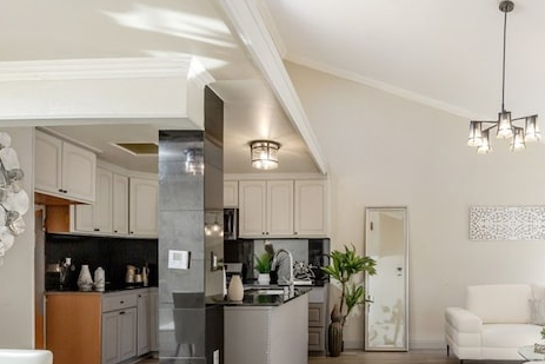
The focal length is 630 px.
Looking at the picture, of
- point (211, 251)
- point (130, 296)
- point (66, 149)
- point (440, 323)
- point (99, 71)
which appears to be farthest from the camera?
point (440, 323)

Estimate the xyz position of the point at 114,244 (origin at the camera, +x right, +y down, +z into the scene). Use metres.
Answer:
(-1.99, 0.79, 7.86)

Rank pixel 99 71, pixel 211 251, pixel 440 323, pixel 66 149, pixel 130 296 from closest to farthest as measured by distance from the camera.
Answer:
pixel 99 71 → pixel 211 251 → pixel 66 149 → pixel 130 296 → pixel 440 323

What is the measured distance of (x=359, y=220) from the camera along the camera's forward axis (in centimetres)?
821

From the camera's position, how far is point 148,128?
187 inches

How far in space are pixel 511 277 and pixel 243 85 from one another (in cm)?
542

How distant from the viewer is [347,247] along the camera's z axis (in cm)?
813

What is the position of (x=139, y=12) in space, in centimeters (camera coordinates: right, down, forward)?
(-56, -71, 265)

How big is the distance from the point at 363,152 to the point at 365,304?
1.98m

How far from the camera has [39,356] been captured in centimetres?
226

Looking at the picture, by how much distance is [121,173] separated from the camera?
7.28m

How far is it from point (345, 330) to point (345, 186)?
1.89 m

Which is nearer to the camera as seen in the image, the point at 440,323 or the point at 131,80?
the point at 131,80

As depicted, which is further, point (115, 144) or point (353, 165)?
point (353, 165)

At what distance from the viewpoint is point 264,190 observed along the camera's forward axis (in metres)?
8.18

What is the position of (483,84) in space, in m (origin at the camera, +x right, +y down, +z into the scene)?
(2.29, -1.06, 6.84)

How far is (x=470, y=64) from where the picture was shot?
21.1 feet

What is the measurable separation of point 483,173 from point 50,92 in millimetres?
5991

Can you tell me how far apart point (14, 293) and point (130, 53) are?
1.98m

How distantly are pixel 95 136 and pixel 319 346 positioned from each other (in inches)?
153

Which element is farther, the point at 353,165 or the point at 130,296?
the point at 353,165

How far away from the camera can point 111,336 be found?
20.6 ft

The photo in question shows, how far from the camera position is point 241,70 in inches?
139
